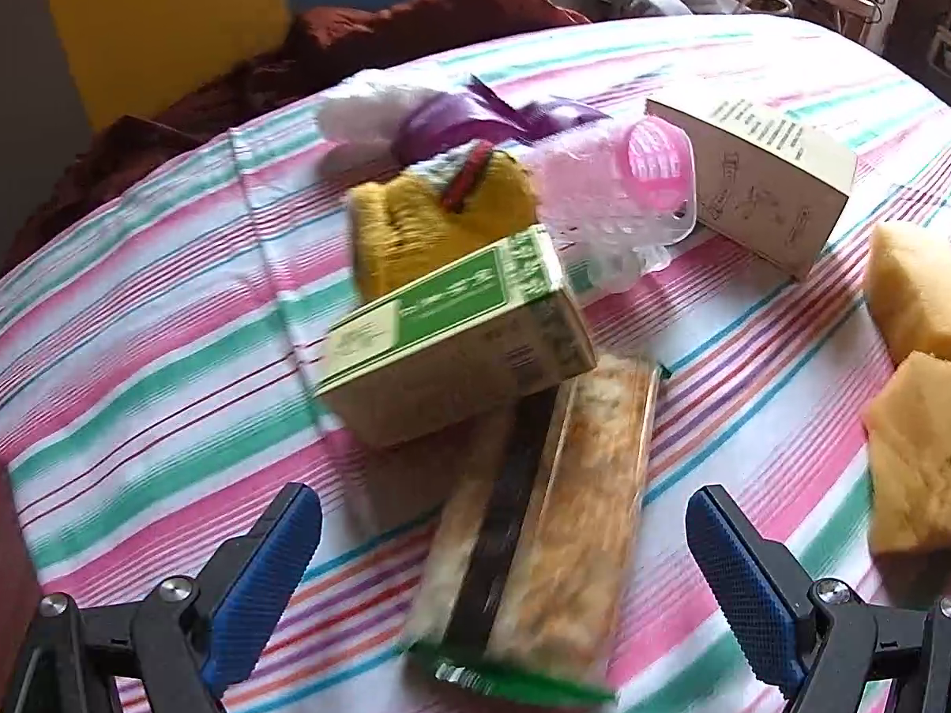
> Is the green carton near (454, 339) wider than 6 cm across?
Nope
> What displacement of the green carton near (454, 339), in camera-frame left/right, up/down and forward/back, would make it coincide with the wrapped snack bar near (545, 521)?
Right: 2.2 cm, down: 4.5 cm and back: 0.1 cm
